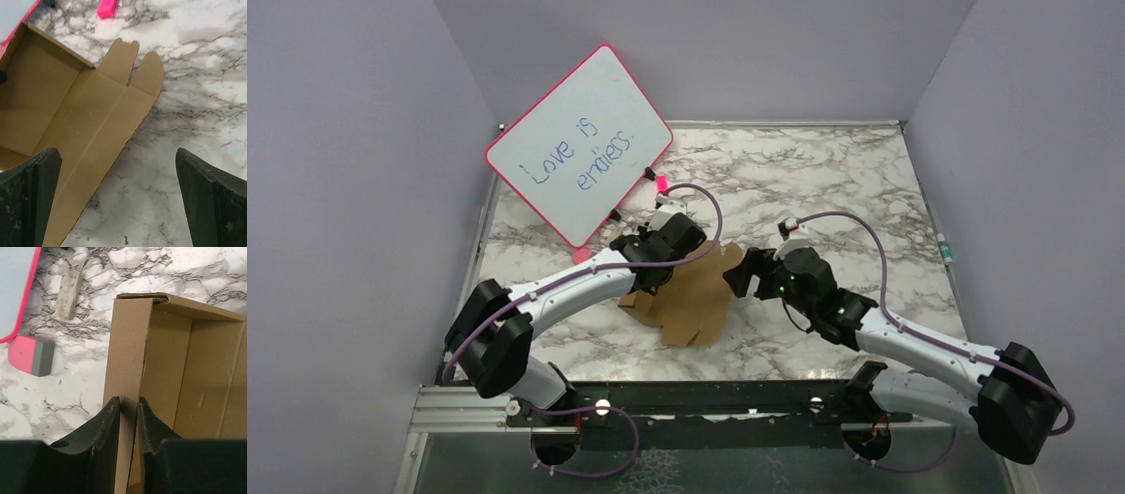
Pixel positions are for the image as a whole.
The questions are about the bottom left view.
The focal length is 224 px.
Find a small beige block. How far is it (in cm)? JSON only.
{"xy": [70, 285], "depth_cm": 24.3}
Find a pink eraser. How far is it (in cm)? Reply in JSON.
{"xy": [31, 355], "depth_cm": 25.7}
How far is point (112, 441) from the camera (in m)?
0.097
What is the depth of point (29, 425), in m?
0.301
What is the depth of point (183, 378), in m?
0.217
